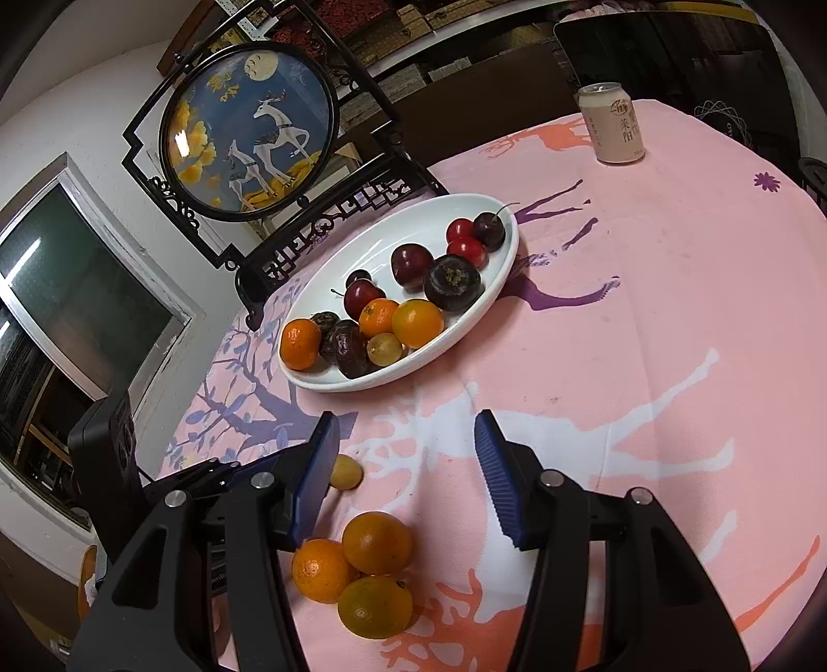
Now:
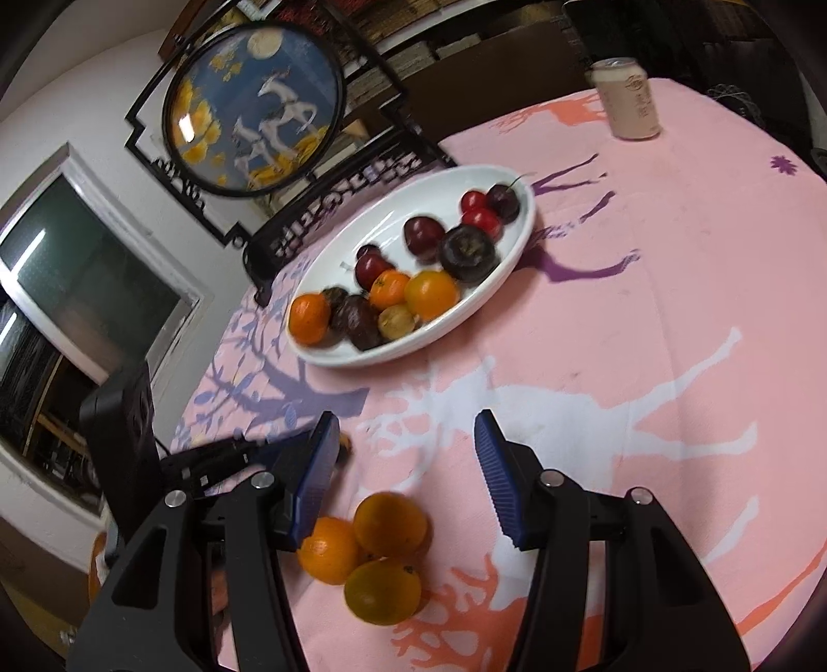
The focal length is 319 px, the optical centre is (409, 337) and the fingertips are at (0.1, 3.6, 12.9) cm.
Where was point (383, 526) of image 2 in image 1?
[373, 543]
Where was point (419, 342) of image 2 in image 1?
[406, 369]
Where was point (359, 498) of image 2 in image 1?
[348, 519]
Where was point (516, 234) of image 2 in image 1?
[500, 262]
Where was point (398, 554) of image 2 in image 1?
[386, 571]
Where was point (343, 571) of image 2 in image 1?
[334, 591]
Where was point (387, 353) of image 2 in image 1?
[375, 379]
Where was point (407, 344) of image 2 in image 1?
[394, 370]
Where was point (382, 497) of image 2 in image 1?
[371, 516]
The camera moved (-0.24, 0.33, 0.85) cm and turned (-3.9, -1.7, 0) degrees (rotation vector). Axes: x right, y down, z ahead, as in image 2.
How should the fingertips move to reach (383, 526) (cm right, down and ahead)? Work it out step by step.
Match in image 1: (373, 543)
Lens distortion: too large to triangulate
Depth by eye ≈ 12.9 cm
Right of the camera ≈ -1.2 cm
Down from the camera ≈ 8.8 cm
From the fingertips = (right, down, depth) - fingertips = (-1.2, 8.8, 12.9) - (0.1, 3.6, 12.9) = (-1.3, 5.2, 0.0) cm
Between the fingers? no
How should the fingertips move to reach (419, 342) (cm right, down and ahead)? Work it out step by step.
Match in image 1: (406, 369)
Lens distortion: small
With the camera's turn undone = (406, 369) rotated by (3.9, 1.7, 0) degrees = (415, 347)
Parallax in y = 347 - 342 = 5 px, too small to triangulate
Depth by eye ≈ 19.2 cm
Right of the camera = (x - centre x) × depth / focal length = (419 - 409) × 19.2 / 319 = 0.6 cm
Down from the camera = (y - centre y) × depth / focal length = (342 - 337) × 19.2 / 319 = 0.3 cm
From the fingertips = (right, down, depth) - fingertips = (0.6, 0.3, 19.2) - (0.1, 3.6, 12.9) = (0.5, -3.3, 6.3) cm
Between the fingers? no
